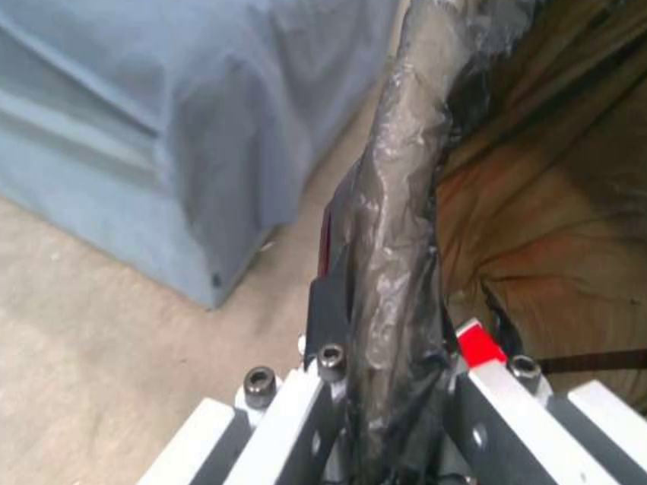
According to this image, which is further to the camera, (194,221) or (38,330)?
(38,330)

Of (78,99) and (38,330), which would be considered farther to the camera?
(38,330)

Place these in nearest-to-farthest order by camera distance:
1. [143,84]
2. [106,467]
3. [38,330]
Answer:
[143,84] → [106,467] → [38,330]

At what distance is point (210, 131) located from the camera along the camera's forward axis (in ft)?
0.959

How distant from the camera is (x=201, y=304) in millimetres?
497

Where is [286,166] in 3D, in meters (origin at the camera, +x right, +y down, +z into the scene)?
(-0.037, -0.056, 0.375)

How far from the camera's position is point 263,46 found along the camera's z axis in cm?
33.1

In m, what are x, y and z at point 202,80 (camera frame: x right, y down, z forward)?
(-0.091, -0.091, 0.282)

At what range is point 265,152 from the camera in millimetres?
349

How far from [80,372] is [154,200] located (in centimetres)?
18.6

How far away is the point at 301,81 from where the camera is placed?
1.305 feet

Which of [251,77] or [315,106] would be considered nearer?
[251,77]

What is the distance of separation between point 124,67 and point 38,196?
35.6cm

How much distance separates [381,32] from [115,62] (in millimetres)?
500

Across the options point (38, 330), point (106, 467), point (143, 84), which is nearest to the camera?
point (143, 84)

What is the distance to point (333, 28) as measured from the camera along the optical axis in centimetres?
46.4

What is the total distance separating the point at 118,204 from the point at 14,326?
0.621 ft

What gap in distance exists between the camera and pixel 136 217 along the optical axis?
418mm

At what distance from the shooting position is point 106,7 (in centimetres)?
29.9

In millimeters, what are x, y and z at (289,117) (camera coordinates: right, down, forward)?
(-34, -93, 375)

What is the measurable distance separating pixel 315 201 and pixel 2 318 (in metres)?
0.437

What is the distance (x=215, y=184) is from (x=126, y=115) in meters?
0.075

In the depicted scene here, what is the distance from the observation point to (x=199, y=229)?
312mm
